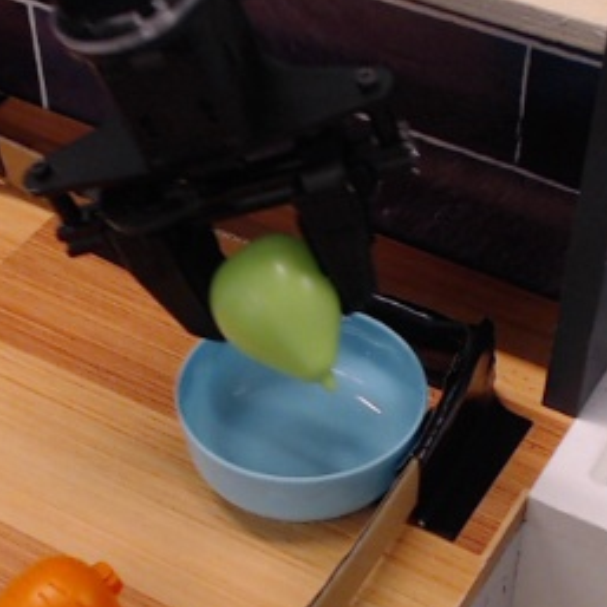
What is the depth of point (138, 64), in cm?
34.6
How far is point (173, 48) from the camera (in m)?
0.34
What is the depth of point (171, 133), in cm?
36.2
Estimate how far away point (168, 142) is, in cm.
36.4
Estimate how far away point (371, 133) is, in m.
0.37
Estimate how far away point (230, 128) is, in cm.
36.0
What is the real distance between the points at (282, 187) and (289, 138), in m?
0.02
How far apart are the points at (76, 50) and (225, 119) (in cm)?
4.2
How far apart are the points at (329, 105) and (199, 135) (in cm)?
3.4
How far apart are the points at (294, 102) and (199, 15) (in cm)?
4.3
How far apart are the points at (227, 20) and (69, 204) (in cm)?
6.8
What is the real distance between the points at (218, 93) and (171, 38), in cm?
2.4
